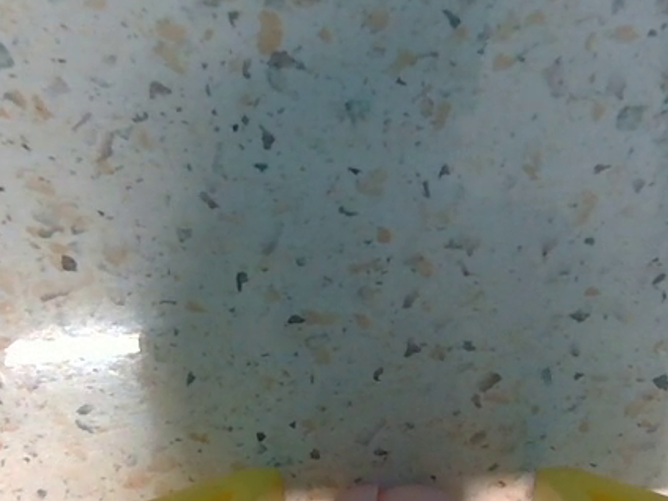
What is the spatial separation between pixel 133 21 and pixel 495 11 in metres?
0.041

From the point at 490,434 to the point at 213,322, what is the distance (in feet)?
0.141

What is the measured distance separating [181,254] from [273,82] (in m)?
0.025

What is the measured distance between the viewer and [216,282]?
0.082 m

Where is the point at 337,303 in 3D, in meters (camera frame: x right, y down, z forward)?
(0.001, 0.007, 0.083)

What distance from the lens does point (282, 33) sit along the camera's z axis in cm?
7.2

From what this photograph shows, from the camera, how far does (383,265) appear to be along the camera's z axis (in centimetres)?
8.0

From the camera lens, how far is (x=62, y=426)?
0.091 m

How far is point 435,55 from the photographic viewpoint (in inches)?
2.82

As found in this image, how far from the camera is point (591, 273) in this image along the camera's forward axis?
8.0 centimetres

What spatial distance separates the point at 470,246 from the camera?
79mm

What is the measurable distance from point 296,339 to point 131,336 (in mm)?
22

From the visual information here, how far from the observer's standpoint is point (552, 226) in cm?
7.8

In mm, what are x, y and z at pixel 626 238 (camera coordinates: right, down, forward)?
(39, -2, 78)

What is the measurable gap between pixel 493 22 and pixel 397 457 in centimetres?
6.1

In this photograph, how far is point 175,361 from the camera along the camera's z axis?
0.283 ft

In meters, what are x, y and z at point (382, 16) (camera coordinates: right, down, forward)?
(0.006, -0.027, 0.071)
